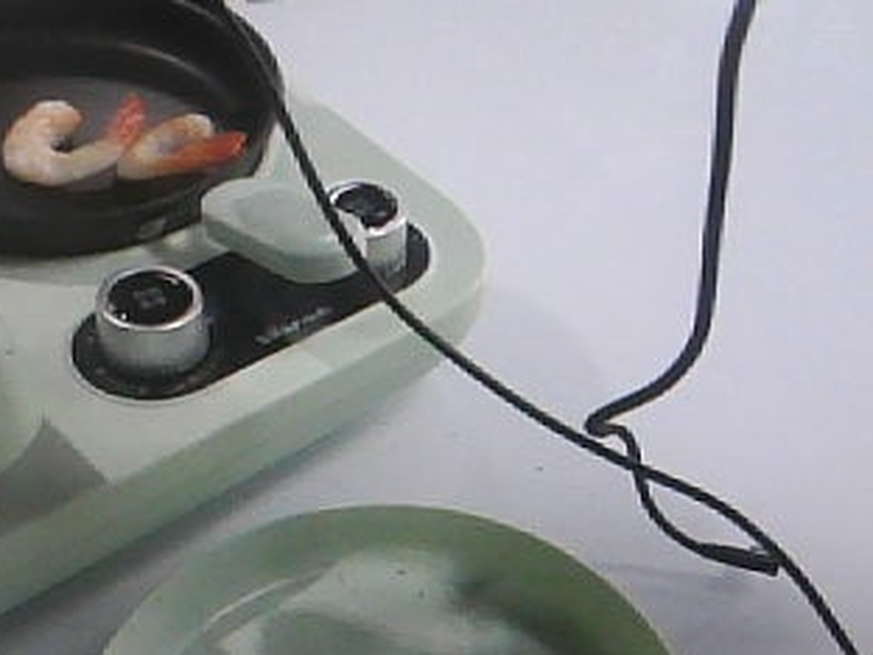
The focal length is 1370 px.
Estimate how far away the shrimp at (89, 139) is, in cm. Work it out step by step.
Real size ≈ 4.8 cm
Edges: (1, 148), (137, 135)
Size in pixels = √((137 − 1)² + (148 − 135)²) = 137 px
Distance = focal length × real size / size in pixels = 1370 × 4.8 / 137 = 48.0 cm
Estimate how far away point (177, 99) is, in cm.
54.3
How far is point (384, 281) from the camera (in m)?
0.47
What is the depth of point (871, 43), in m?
0.73
